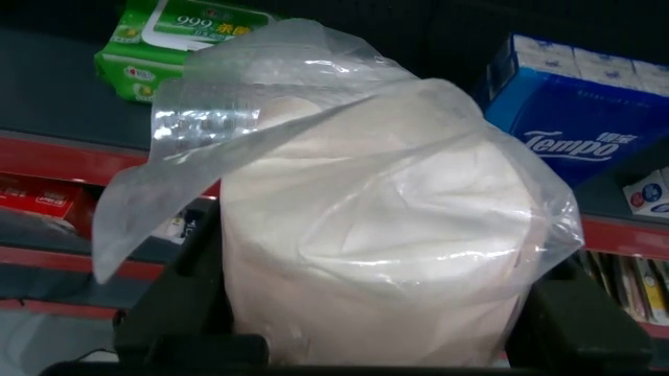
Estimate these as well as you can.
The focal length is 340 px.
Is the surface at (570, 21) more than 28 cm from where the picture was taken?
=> yes
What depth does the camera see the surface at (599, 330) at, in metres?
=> approx. 0.069 m
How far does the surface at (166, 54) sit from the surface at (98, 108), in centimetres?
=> approx. 10.7 cm
